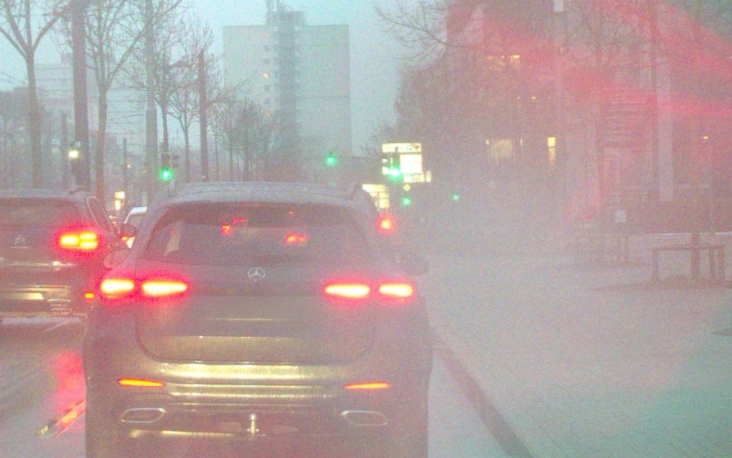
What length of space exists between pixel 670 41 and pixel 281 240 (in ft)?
87.5

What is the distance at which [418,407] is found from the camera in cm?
1242

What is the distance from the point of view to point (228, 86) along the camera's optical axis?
1235 cm

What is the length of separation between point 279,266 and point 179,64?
3.68 ft

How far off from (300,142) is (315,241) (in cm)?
50

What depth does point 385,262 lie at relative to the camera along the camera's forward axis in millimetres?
12375

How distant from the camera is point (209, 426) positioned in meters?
12.4

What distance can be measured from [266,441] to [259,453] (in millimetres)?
128

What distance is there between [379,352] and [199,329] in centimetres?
91

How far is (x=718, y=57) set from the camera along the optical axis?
38.2 m

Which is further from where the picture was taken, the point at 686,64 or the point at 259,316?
the point at 686,64

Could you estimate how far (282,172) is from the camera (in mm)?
12426

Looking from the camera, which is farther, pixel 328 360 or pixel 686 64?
pixel 686 64

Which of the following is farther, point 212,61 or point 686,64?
point 686,64

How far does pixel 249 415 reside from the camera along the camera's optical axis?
12336mm

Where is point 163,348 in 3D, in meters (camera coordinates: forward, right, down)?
(12.35, -1.01, 0.59)

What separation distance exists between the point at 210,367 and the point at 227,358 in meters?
0.09

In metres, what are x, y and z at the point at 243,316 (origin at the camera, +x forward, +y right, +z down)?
(12.39, -0.62, 0.44)

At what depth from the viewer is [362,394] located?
12.3 m

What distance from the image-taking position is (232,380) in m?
12.3

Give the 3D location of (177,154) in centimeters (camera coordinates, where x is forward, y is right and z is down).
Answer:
(1239, -94, -37)
